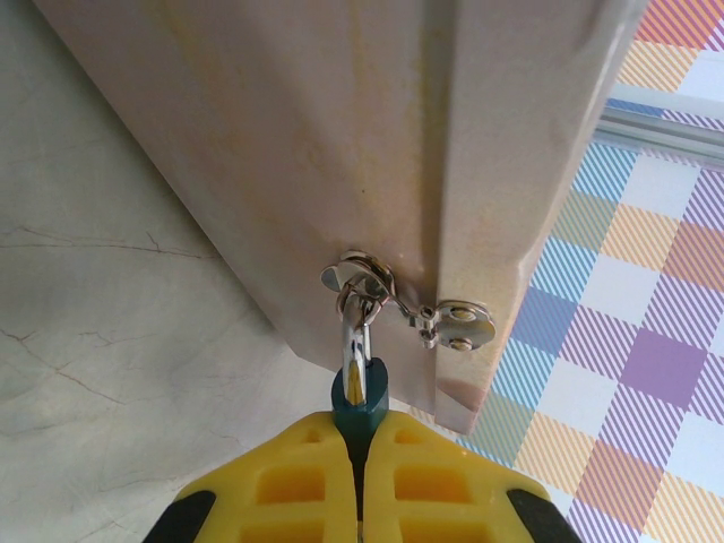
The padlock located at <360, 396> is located 0.015m from the end effector's fingertips.
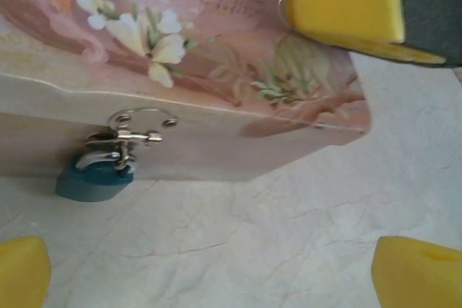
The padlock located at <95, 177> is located 0.063m from the end effector's fingertips.
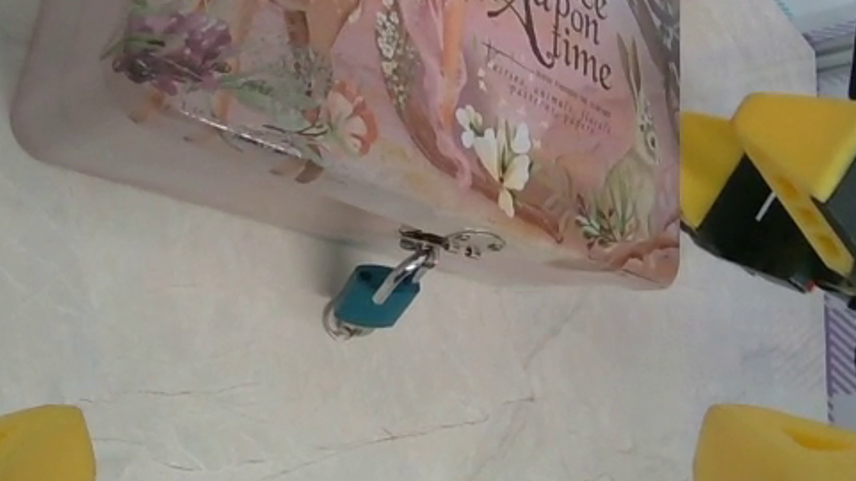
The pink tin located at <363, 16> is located 0.118m from the end effector's fingertips.
